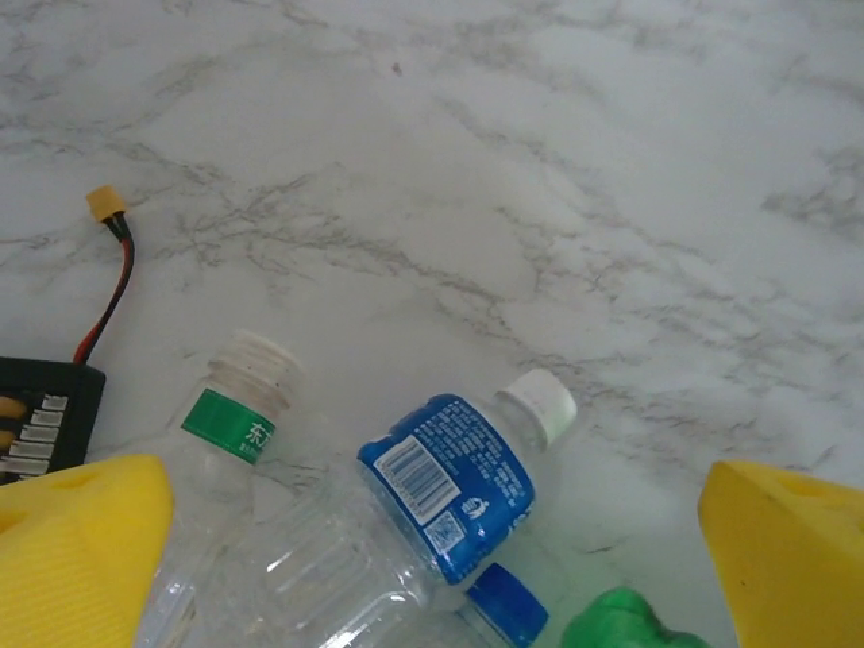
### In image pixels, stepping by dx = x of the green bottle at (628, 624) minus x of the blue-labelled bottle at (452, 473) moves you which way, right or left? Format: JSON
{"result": "right"}

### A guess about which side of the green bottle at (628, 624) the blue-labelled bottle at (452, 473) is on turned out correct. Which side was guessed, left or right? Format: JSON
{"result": "left"}

